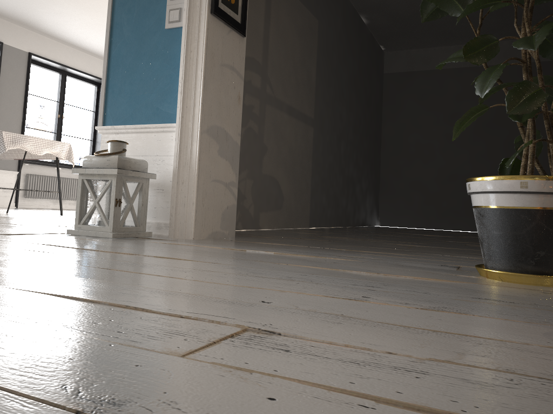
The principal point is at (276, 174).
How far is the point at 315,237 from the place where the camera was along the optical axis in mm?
3161

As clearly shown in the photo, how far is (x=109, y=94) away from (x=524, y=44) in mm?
2204

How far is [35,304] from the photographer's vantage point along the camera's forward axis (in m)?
0.75

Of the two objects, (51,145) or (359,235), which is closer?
(359,235)

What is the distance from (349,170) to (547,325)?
5.68m

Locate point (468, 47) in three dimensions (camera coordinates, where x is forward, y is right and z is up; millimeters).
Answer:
(1509, 606, 402)

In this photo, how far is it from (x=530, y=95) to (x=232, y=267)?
0.97 metres

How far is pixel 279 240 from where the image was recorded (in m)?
2.69

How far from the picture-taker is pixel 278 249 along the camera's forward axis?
6.59 ft

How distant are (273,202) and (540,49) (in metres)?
2.85

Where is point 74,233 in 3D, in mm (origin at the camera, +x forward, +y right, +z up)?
(2282, -966, -281)

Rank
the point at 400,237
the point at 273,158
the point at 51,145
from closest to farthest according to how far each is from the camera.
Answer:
the point at 400,237 → the point at 273,158 → the point at 51,145

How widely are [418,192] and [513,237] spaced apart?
669 centimetres

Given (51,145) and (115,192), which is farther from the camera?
(51,145)

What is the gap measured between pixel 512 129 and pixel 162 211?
21.1ft

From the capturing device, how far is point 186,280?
3.53 ft

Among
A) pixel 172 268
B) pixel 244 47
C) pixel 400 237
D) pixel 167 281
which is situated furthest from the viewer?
pixel 400 237

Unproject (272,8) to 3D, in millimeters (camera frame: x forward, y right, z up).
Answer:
(4189, -36, 1454)

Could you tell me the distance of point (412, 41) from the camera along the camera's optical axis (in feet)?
25.3

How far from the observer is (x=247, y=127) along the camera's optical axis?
380 centimetres

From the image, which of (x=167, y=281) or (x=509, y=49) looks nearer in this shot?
(x=167, y=281)

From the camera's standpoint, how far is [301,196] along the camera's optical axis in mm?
4867

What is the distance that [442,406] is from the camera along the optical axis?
1.38 feet
